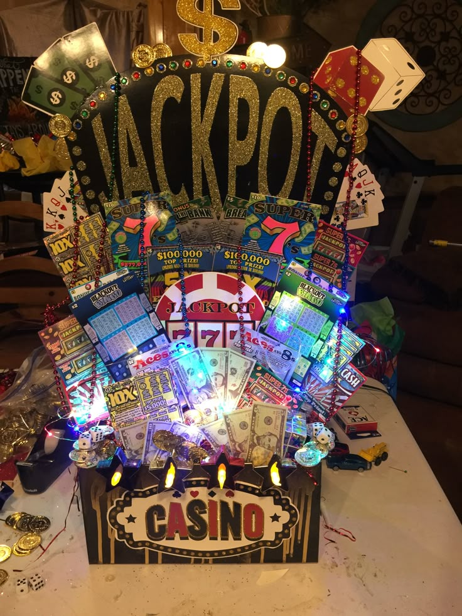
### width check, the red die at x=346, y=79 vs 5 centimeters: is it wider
yes

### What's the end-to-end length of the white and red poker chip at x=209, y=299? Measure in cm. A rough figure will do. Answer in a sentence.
It comes to about 16 centimeters.

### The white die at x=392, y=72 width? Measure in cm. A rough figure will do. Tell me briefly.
Roughly 9 centimeters.

